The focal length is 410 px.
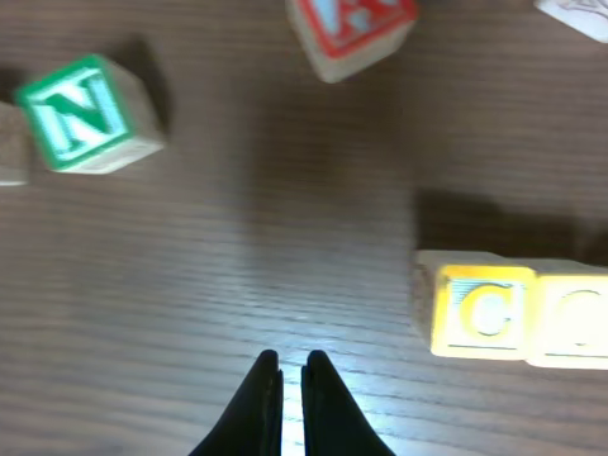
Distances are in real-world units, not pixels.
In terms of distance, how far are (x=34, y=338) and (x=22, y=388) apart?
0.023 meters

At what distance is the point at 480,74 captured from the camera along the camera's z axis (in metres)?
0.152

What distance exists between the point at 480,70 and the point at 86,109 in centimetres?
13.6

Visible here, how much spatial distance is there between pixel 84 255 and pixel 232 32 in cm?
10.4

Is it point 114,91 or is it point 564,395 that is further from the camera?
point 564,395

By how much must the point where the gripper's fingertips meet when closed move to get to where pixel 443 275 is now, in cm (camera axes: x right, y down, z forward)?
(4.8, -1.9, 3.5)

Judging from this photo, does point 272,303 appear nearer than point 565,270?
No

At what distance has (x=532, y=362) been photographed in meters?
0.133

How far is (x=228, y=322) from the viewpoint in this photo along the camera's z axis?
0.533 feet

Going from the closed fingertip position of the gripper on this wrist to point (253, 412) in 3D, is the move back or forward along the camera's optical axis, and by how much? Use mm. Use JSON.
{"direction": "back", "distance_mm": 28}

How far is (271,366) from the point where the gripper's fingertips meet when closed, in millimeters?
11

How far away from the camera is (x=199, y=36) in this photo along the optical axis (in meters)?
0.151

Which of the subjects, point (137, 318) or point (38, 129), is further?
point (137, 318)

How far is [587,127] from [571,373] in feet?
0.309

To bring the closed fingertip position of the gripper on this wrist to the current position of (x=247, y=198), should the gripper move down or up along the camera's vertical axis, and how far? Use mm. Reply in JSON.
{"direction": "up", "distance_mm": 45}

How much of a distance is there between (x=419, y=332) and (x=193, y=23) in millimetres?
140

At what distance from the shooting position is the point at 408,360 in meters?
0.163

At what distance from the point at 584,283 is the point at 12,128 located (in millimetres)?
203

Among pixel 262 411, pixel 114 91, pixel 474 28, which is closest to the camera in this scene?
pixel 262 411

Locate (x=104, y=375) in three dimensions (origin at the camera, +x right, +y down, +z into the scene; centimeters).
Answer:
(-8.2, 6.1, 16.5)

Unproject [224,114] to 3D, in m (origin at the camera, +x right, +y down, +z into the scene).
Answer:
(-0.030, -0.043, 0.154)

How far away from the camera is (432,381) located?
0.164m

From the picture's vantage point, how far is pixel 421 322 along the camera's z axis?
0.477 feet

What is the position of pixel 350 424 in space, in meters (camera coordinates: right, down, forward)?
(0.007, 0.031, 0.065)

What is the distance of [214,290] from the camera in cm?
16.1

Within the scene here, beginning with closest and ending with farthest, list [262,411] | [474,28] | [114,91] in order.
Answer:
[262,411] → [114,91] → [474,28]

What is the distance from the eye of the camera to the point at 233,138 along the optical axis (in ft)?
0.509
